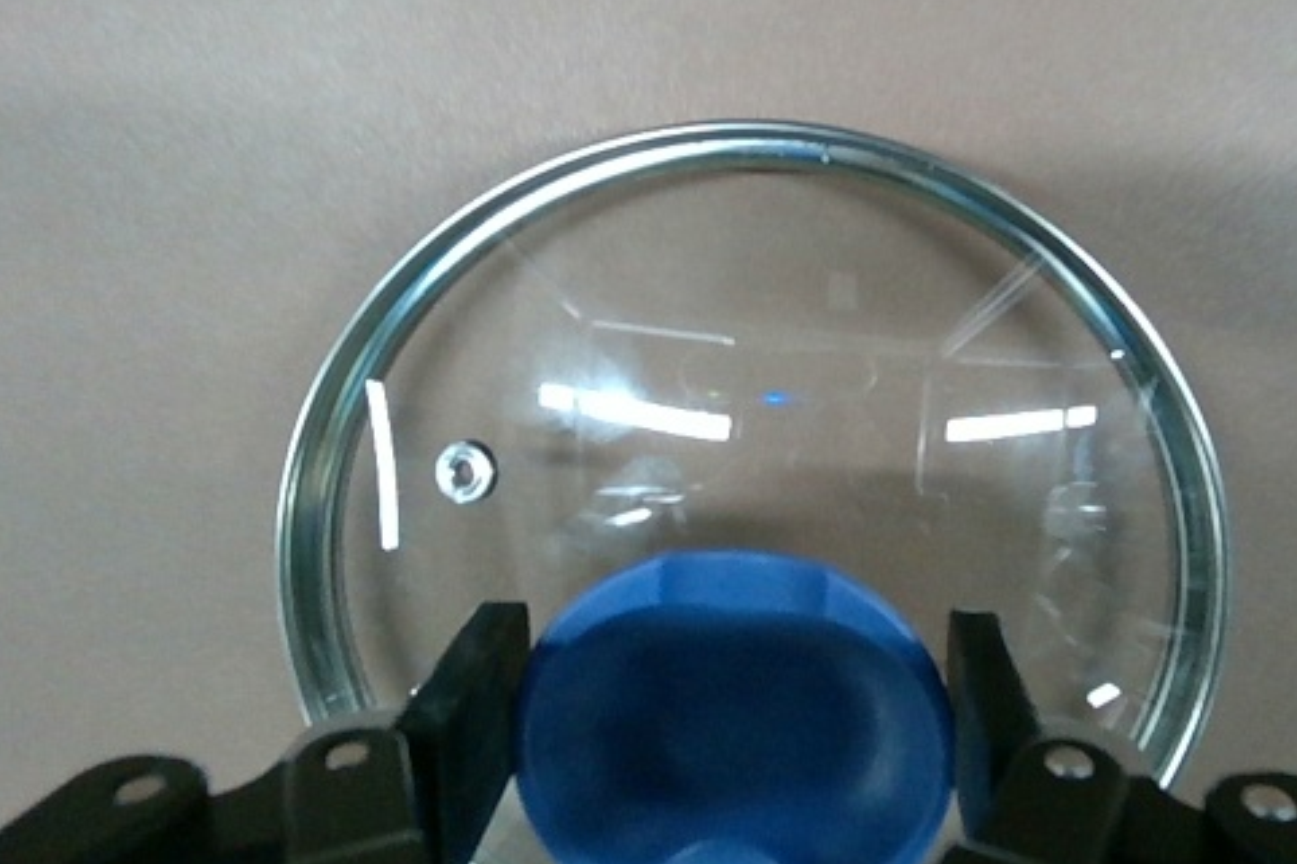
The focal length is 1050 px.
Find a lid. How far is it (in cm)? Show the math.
Pixel: (797, 343)
Edges: (307, 403), (1214, 469)
Size in pixels = sqrt((1214 - 307)^2 + (469 - 403)^2) = 909 px
True size ≈ 16.5 cm
Distance from the camera = focal length * true size / size in pixels = 1050 * 16.5 / 909 = 19.1 cm
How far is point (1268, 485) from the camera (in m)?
0.206
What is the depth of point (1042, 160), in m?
0.198
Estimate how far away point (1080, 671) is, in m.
0.196
